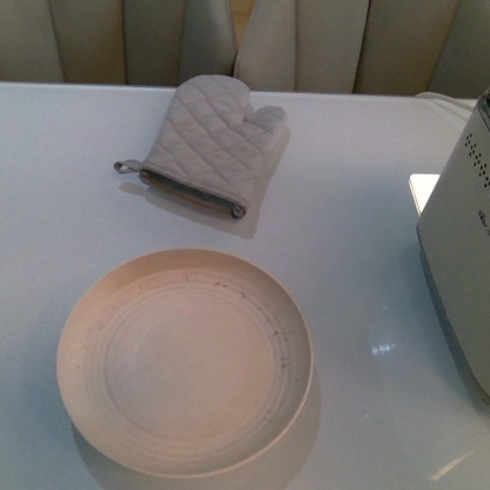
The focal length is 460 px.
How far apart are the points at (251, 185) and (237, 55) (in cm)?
31.8
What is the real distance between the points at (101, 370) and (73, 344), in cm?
3.8
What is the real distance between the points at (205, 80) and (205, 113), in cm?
7.8
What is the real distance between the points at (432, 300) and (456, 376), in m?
0.084
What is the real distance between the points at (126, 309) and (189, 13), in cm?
63.8
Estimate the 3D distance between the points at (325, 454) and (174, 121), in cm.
45.6
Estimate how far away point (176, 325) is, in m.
0.457
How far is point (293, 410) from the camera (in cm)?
38.3
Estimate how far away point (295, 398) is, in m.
0.391
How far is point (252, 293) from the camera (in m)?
0.481
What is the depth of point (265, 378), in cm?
41.8
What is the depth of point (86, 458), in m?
0.385
